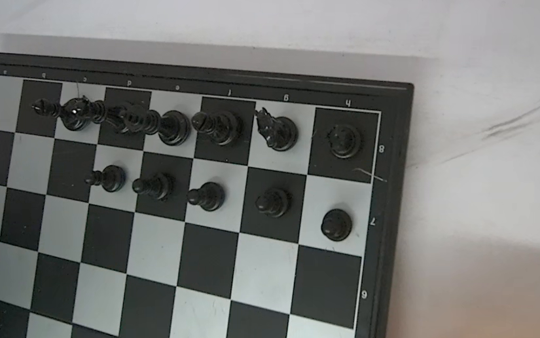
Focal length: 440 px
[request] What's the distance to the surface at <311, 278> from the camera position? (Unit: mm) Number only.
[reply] 235
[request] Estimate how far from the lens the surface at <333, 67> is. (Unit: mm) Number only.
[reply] 257
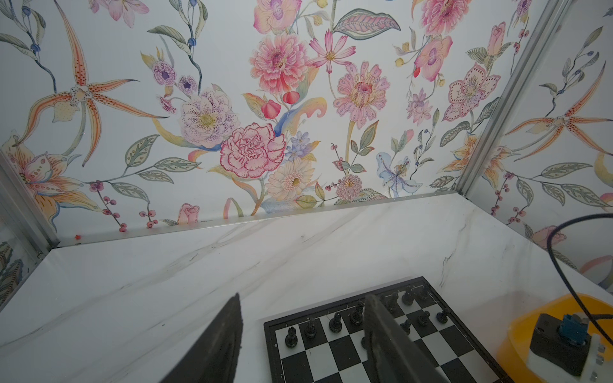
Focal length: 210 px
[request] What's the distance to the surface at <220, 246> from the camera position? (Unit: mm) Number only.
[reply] 476
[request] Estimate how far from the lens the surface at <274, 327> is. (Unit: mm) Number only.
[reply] 328
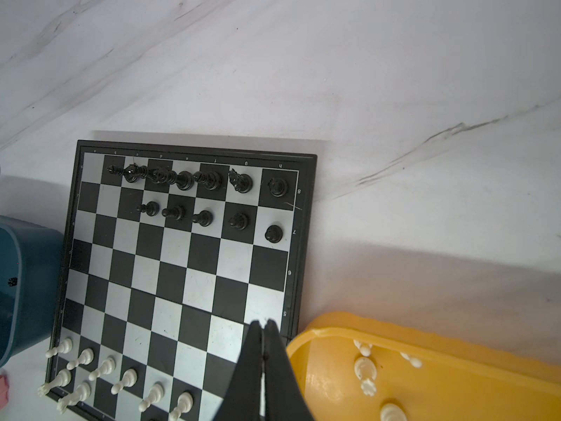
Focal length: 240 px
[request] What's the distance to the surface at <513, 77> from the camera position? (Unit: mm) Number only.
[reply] 203
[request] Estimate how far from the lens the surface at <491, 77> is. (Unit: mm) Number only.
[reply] 206
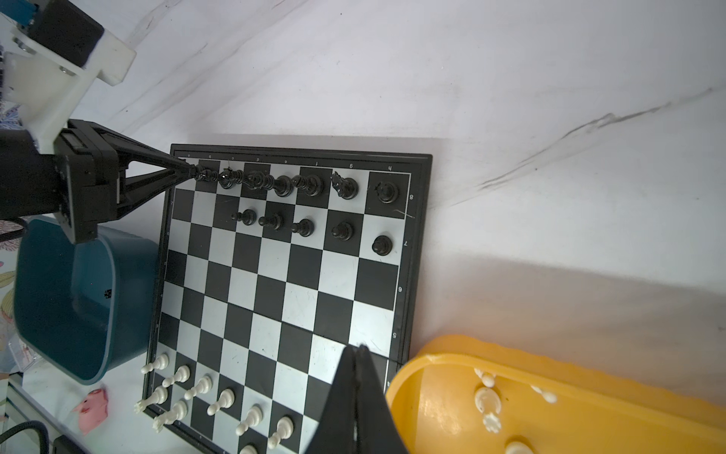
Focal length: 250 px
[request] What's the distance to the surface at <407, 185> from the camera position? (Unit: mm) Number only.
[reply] 208
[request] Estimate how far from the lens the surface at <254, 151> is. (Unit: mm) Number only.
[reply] 268
